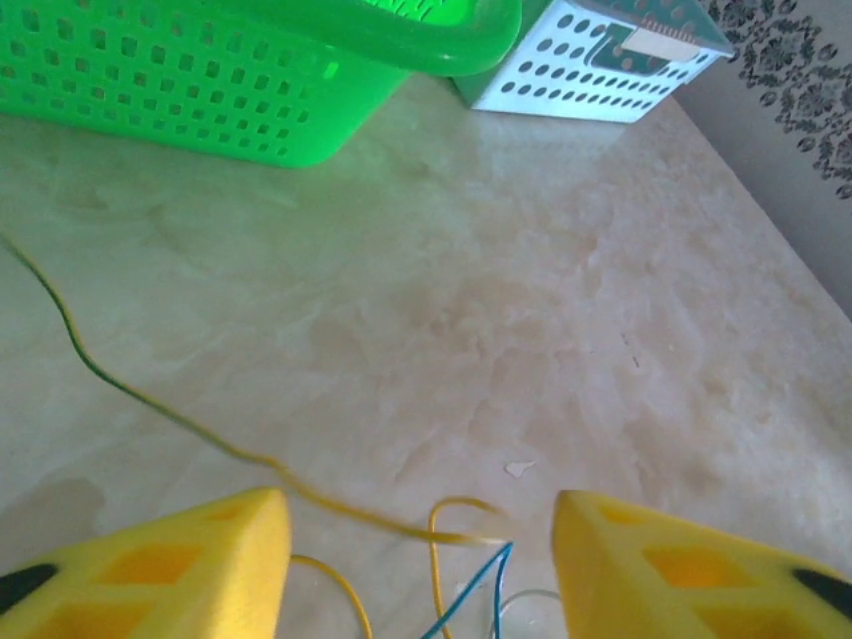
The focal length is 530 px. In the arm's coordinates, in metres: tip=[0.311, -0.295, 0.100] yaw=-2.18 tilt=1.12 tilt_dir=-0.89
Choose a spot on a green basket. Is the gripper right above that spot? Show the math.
Green basket: pixel (258, 80)
Going straight down, the gripper lands at: (280, 575)
Gap right in the image ~ -0.047 m
Gap up in the image ~ 0.132 m
Image right, in the arm's axes = (cos(yaw), sin(yaw)) = (cos(-2.18), sin(-2.18)) = (-0.572, -0.820)
Image up, in the arm's axes = (-sin(yaw), cos(yaw)) = (0.820, -0.572)
Move = gap right * image right + gap up * image up = -0.047 * (-0.572, -0.820) + 0.132 * (0.820, -0.572) = (0.135, -0.037) m
New position = tip + move = (0.311, -0.295) + (0.135, -0.037) = (0.446, -0.332) m
Distance to move = sqrt(0.135**2 + (-0.037)**2) = 0.140 m
Lined up (within 0.02 m)? 0.140 >= 0.02, so no
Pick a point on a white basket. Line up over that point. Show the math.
White basket: pixel (605, 59)
Going straight down, the gripper lands at: (280, 575)
Gap right in the image ~ 0.130 m
Gap up in the image ~ 0.282 m
Image right, in the arm's axes = (cos(yaw), sin(yaw)) = (cos(-2.18), sin(-2.18)) = (-0.572, -0.820)
Image up, in the arm's axes = (-sin(yaw), cos(yaw)) = (0.820, -0.572)
Move = gap right * image right + gap up * image up = 0.130 * (-0.572, -0.820) + 0.282 * (0.820, -0.572) = (0.157, -0.268) m
New position = tip + move = (0.311, -0.295) + (0.157, -0.268) = (0.468, -0.563) m
Distance to move = sqrt(0.157**2 + (-0.268)**2) = 0.311 m
Lined up already (within 0.02 m)? 0.311 >= 0.02, so no
